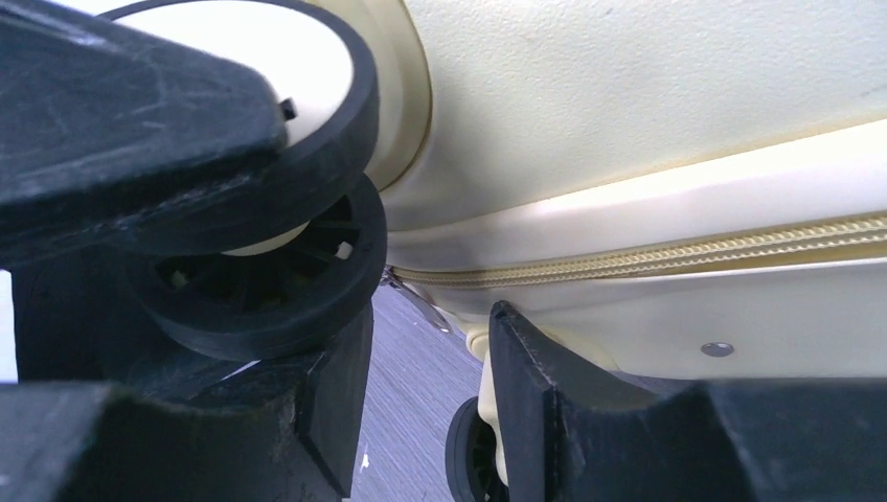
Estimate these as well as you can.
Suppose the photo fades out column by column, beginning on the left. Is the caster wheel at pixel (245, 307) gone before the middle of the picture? yes
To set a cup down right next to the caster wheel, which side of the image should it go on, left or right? left
